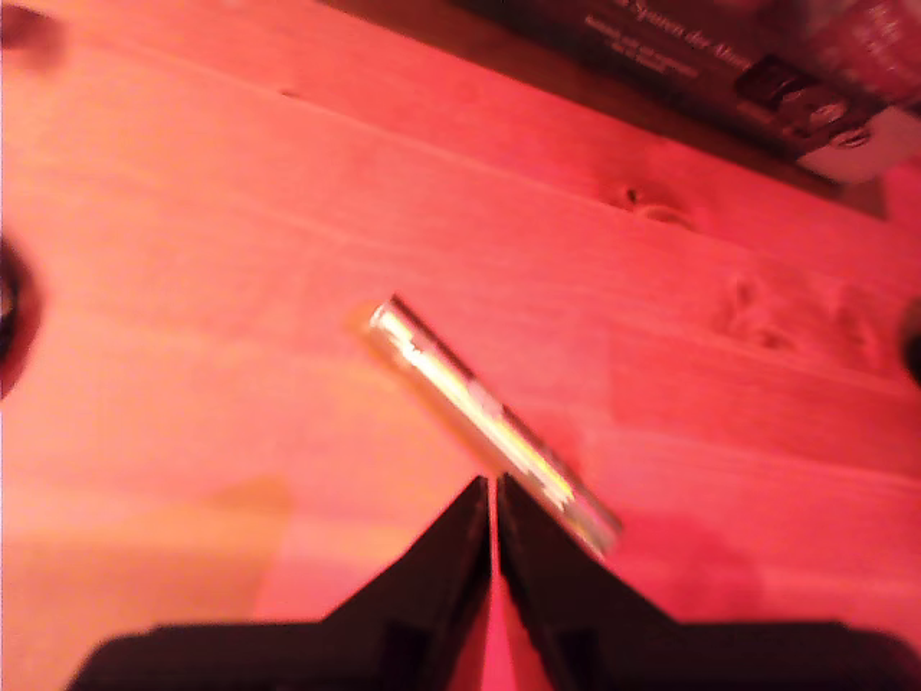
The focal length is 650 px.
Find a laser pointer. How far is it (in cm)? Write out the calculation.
Pixel: (490, 425)
Edge pixels: (375, 309), (612, 546)
Apparent size = sqrt((612 - 375)^2 + (546 - 309)^2) = 335 px
Actual size: about 11.4 cm
Depth = focal length * actual size / apparent size = 650 * 11.4 / 335 = 22.1 cm
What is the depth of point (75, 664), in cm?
16.5
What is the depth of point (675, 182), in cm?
30.4
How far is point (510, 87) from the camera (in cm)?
27.8
